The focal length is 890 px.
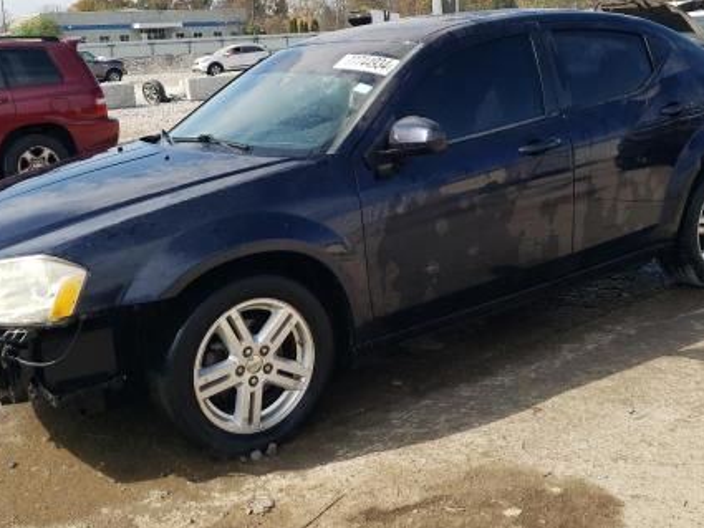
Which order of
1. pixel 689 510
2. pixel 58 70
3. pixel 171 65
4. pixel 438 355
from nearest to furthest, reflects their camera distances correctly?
pixel 689 510 < pixel 438 355 < pixel 58 70 < pixel 171 65

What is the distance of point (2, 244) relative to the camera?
337 centimetres

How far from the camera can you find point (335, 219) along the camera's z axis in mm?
3675

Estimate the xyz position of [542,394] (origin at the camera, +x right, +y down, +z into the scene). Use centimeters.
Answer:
(86, 59, 405)

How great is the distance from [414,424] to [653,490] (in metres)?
1.03

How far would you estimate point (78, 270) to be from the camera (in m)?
3.20

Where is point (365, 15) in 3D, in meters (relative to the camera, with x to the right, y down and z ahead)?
(0.13, -2.50, 8.92)

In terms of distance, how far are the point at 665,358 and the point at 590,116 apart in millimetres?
1259

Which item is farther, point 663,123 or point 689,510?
point 663,123

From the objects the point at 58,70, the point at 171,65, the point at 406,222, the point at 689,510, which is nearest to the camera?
the point at 689,510

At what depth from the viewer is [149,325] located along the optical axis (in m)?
3.35

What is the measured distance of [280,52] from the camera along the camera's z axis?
5.04m

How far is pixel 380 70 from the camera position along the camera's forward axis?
4072 millimetres

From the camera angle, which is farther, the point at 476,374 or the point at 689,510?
the point at 476,374

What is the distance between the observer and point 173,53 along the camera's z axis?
61.9m

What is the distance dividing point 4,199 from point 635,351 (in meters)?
3.10

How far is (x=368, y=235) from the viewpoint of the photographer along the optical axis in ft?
12.4

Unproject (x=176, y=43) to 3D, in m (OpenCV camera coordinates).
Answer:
(-13.18, -16.54, 66.32)

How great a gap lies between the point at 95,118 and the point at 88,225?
7.20 m

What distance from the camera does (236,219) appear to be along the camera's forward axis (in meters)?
3.44

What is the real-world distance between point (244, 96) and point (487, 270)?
1.59m

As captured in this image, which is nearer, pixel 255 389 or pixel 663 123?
pixel 255 389

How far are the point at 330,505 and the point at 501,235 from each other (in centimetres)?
160
